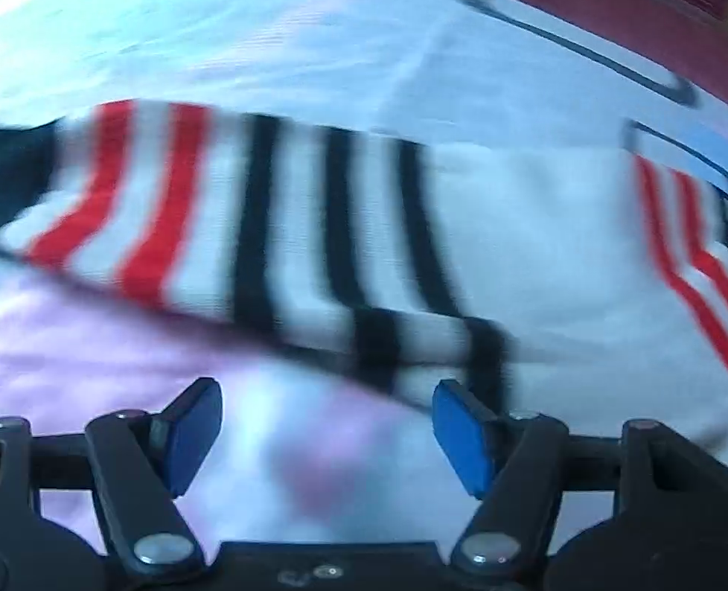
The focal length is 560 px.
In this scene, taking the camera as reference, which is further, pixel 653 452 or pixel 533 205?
pixel 533 205

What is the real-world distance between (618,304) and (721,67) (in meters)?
1.488

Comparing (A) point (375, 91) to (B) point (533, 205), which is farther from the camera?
(A) point (375, 91)

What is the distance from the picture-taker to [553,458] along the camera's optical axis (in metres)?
0.085

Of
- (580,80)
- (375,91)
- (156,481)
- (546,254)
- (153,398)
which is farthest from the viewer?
(580,80)

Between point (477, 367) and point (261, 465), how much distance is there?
8.3 cm

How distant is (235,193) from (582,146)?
0.224m

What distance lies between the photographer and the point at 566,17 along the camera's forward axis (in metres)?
1.186

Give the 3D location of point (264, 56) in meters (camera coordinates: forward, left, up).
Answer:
(0.313, 0.060, 0.146)

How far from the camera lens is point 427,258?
23.3 centimetres

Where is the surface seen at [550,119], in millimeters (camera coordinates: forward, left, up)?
(337, -124, 114)

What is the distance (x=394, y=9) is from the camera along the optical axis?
0.400 m

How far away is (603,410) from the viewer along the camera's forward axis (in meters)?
0.201

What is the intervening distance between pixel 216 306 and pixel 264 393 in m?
0.035

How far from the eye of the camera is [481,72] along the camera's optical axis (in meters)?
0.358

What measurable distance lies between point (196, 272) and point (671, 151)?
0.344 meters

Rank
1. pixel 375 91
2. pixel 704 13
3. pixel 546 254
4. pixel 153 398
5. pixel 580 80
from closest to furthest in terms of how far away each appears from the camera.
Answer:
pixel 153 398 < pixel 546 254 < pixel 375 91 < pixel 580 80 < pixel 704 13

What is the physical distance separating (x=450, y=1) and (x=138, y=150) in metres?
0.340

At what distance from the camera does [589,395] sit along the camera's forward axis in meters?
0.205

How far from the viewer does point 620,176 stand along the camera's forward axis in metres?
0.268

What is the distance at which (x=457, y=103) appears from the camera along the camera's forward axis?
12.68 inches

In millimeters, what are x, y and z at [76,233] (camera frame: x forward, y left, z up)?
(194, 112, 23)

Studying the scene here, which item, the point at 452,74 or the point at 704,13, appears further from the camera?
the point at 704,13
